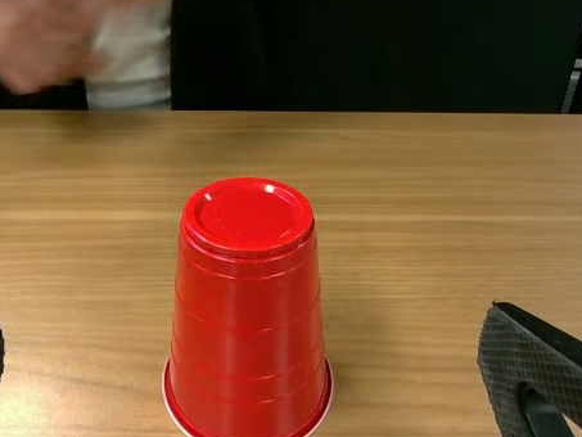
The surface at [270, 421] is nineteen millimetres above the tabletop.
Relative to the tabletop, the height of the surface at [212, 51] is fifty-seven millimetres.
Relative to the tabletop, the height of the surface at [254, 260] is one hundred nine millimetres.
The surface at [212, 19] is one hundred millimetres above the tabletop.
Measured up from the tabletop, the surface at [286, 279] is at ninety-seven millimetres.
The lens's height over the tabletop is two hundred forty-six millimetres.
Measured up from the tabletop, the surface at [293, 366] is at forty-seven millimetres.
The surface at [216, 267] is one hundred five millimetres above the tabletop.
